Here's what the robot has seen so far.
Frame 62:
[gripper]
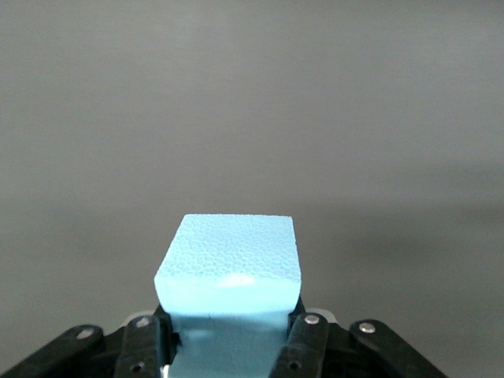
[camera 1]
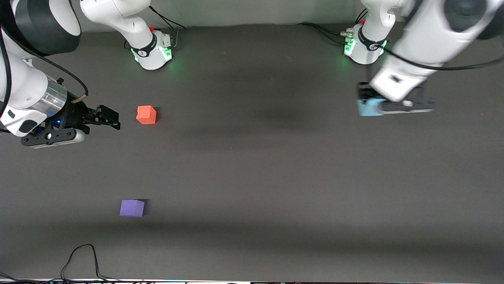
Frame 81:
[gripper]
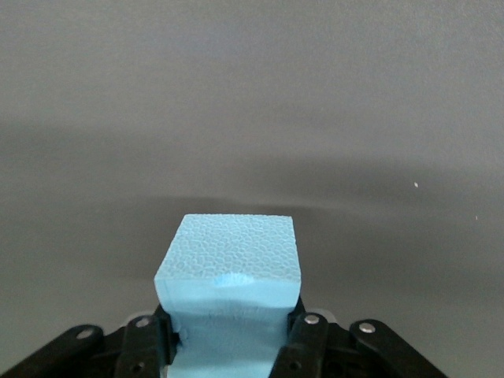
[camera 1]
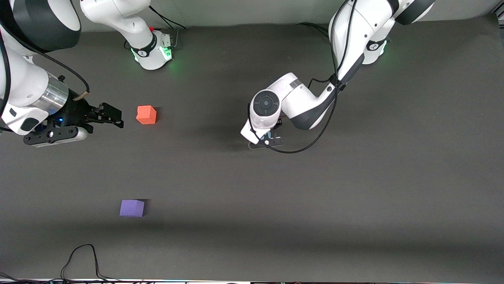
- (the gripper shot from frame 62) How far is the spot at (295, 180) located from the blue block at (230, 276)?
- I get 0.427m.
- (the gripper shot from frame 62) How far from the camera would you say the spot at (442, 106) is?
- I'd estimate 0.491m.
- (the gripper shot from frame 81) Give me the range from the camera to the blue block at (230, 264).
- Looks like 0.120m.
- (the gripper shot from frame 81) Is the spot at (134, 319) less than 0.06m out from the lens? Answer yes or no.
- no
